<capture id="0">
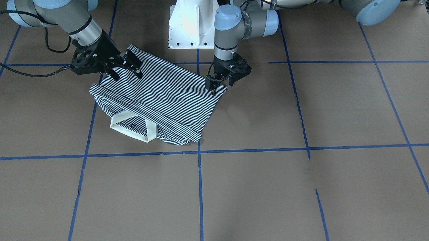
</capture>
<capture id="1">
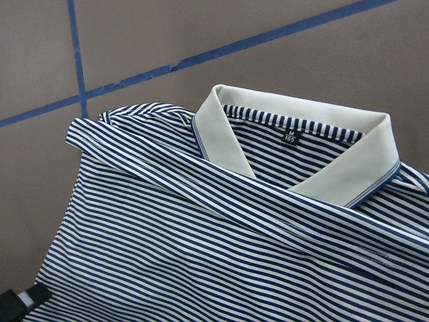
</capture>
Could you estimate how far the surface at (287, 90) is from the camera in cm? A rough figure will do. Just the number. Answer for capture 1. 29
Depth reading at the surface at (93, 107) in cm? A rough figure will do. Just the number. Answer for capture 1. 37
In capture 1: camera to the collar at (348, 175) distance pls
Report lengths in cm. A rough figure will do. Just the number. 26
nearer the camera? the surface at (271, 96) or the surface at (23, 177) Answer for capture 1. surface at (271, 96)
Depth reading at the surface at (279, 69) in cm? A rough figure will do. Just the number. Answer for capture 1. 30
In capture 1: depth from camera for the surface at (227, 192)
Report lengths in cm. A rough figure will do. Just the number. 29
